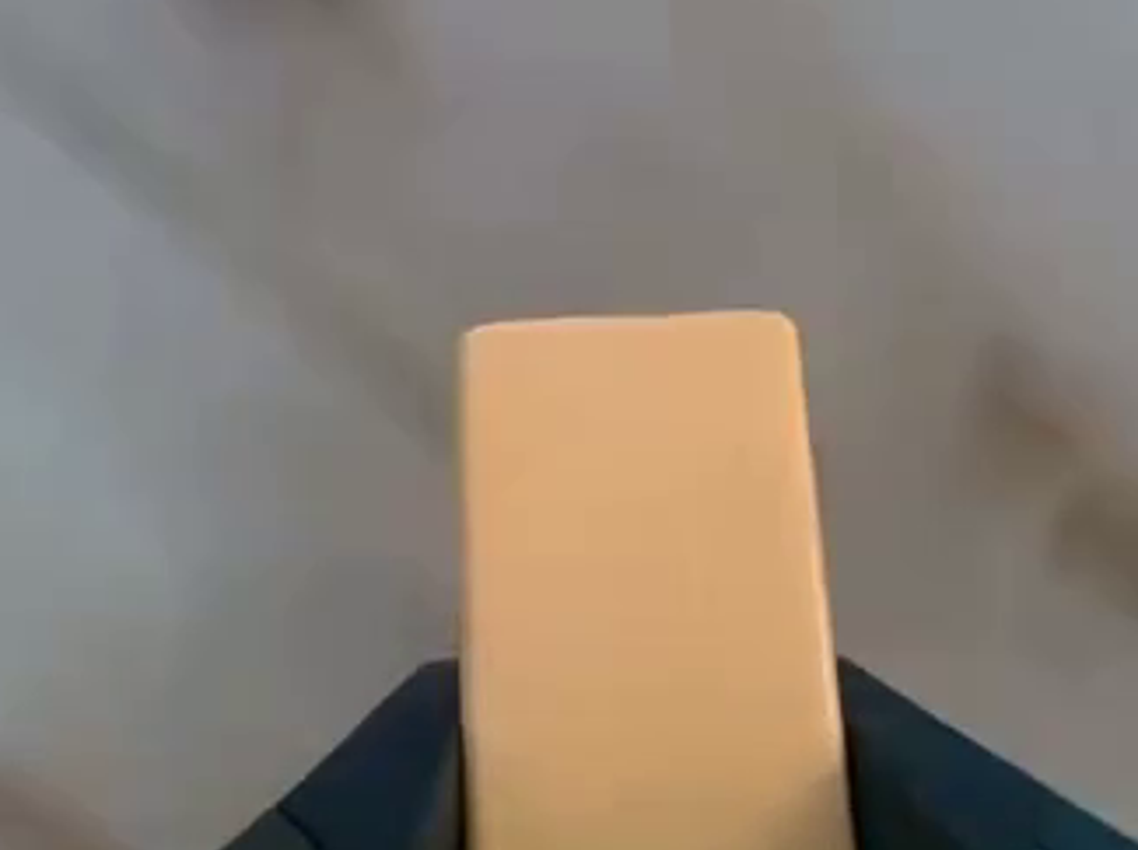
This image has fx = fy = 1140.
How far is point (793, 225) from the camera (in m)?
0.12
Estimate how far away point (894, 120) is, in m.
0.12
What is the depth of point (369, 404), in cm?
13.2
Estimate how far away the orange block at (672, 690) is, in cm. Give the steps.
Real size ≈ 2.8 cm
Edges: (463, 699), (837, 683)
Size in the image = √((837 - 463)² + (699 - 683)²) = 374 px
Distance from the camera = focal length × real size / size in the image = 1140 × 2.8 / 374 = 8.5 cm
